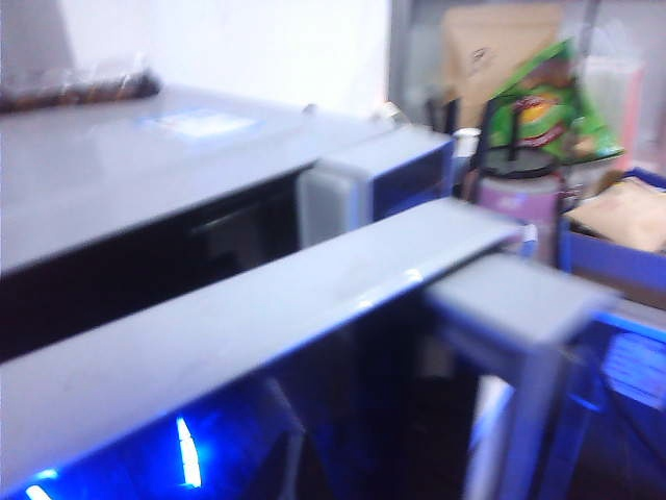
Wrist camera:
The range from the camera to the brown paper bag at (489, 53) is 34.1 in.
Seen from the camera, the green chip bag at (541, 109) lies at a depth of 30.4 in.
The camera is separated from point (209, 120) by 10.4 in.
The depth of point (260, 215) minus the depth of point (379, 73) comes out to -28.3 in.
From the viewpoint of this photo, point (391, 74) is 40.6 in away.
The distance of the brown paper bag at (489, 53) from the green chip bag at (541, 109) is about 6.6 in.
